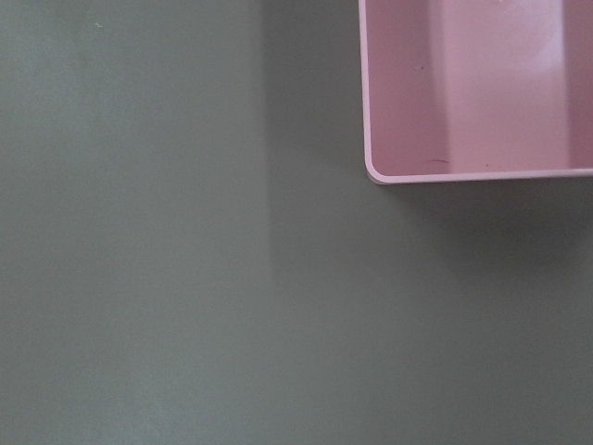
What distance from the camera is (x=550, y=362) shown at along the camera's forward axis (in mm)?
355

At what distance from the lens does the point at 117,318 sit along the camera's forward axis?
0.387 metres

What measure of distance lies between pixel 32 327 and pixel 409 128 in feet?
1.252

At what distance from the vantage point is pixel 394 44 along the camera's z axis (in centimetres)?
36.9

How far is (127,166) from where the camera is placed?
38.8 cm

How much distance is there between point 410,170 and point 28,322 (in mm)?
370

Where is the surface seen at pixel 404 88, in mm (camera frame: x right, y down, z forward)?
(92, -116, 367)

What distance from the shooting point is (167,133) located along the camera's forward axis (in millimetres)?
385

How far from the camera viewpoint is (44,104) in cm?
39.6

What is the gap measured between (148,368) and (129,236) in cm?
11.9

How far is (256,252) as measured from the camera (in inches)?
14.84

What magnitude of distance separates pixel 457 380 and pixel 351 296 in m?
0.112

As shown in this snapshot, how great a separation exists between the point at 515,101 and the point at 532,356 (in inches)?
8.36

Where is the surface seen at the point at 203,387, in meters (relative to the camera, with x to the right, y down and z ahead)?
(-0.082, 0.144, 0.380)

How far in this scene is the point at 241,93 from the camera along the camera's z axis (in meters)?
0.380

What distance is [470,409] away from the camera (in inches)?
14.15

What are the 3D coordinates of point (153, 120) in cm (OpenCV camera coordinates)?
(-12.9, -9.3, 38.7)

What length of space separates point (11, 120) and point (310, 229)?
29.6 cm
